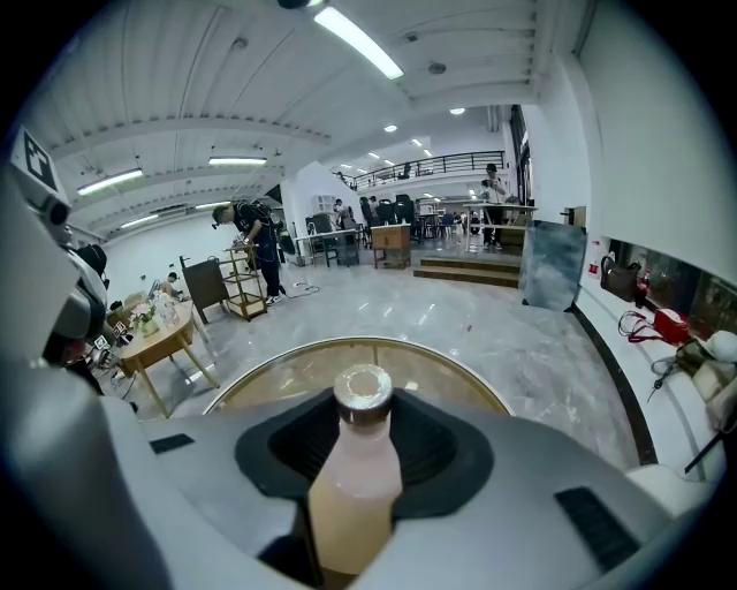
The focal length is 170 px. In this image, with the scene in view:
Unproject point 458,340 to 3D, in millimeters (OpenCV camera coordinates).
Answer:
(603, 267, 1078)

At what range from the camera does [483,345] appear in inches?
39.22

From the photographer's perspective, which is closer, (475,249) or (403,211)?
(475,249)

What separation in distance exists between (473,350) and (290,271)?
158.62 inches

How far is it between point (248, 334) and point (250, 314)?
382 mm

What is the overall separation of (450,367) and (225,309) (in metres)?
2.883

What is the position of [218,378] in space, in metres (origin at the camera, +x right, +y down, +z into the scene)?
(-1.022, 0.528, 0.905)

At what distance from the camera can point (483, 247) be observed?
286.7cm

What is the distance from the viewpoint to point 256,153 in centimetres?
263.3

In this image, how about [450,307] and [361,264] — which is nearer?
[450,307]

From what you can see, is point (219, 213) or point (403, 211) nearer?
point (219, 213)

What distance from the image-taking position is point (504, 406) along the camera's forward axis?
0.228 meters

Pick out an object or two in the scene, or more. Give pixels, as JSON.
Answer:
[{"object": "bottle", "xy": [352, 467]}]

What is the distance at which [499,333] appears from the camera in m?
1.066

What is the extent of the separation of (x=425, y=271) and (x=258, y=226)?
7.192ft

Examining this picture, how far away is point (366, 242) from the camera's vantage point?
164.66 inches

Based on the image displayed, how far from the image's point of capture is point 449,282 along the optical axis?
2.111 m

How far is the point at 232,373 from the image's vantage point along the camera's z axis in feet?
3.135
